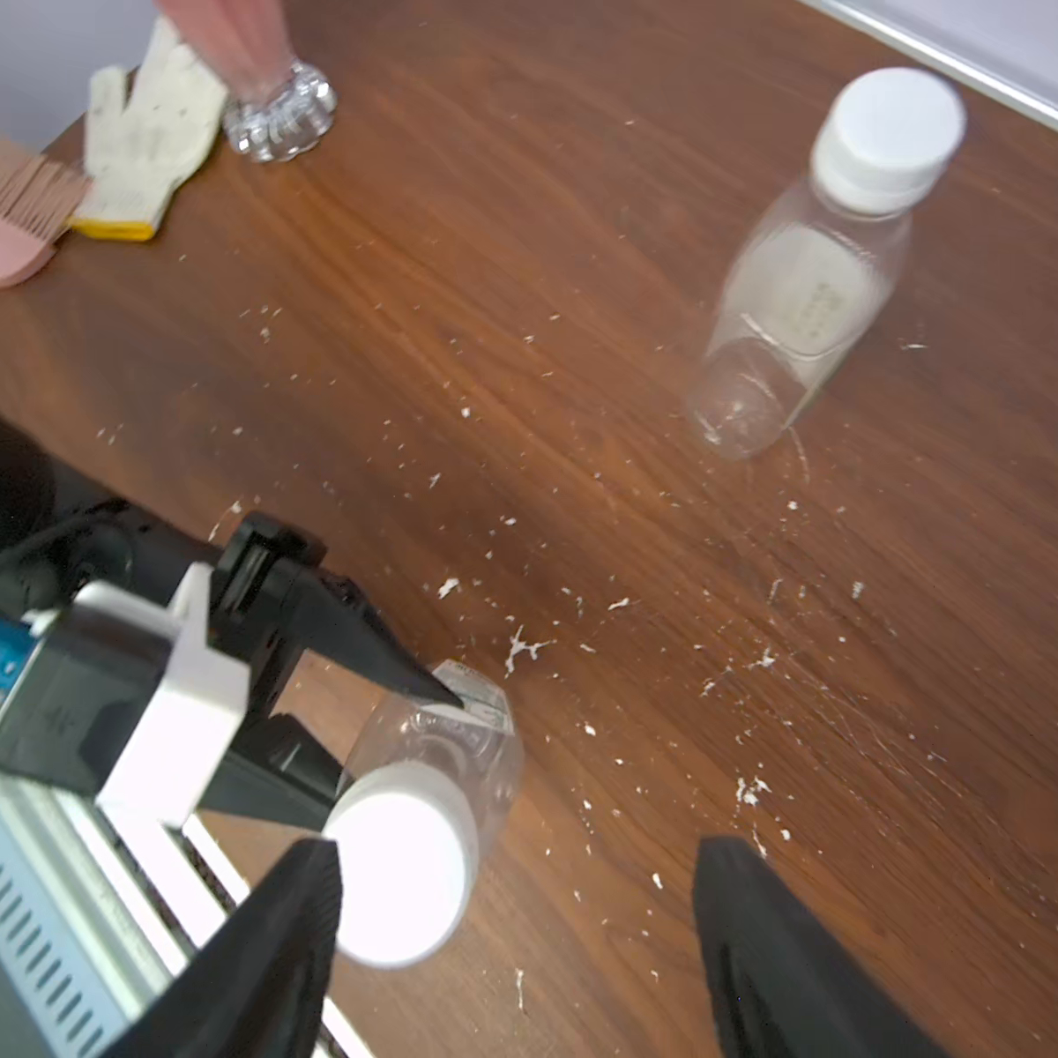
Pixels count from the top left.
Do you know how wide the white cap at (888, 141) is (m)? 0.041 m
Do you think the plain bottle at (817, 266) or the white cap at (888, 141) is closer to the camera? the white cap
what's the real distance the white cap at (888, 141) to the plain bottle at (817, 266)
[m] 0.043 m
